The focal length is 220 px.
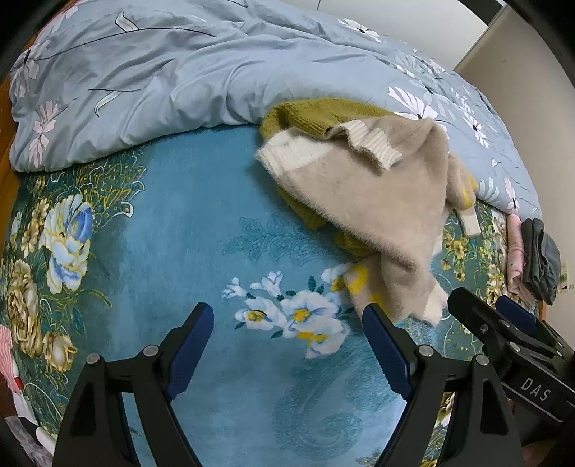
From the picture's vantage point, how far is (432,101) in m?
0.394

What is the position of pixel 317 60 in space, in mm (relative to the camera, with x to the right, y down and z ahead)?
(62, -383, 329)

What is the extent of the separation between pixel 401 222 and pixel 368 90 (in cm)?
28.0

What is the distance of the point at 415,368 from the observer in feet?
0.214

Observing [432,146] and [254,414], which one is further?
[432,146]

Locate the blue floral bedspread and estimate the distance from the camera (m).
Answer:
(187, 229), 0.305 m

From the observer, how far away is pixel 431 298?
34.4 centimetres

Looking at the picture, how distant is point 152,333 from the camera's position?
10.37 inches

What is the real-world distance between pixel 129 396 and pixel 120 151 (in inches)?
17.42

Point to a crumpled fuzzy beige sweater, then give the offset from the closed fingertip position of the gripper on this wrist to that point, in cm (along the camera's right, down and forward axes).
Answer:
(381,200), offset (13.5, -10.1, 16.0)

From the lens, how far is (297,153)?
314 mm

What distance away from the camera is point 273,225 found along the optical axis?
0.326 m

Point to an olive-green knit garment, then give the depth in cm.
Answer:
(316, 114), 30.8 cm

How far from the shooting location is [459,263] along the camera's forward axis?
15.23 inches

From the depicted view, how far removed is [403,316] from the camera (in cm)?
27.2

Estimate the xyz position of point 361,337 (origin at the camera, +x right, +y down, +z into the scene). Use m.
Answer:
(0.118, 0.143, 0.315)

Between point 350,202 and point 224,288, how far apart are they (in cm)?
21.2

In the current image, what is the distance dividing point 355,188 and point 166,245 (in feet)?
0.947

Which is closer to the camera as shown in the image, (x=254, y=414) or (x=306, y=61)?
(x=254, y=414)
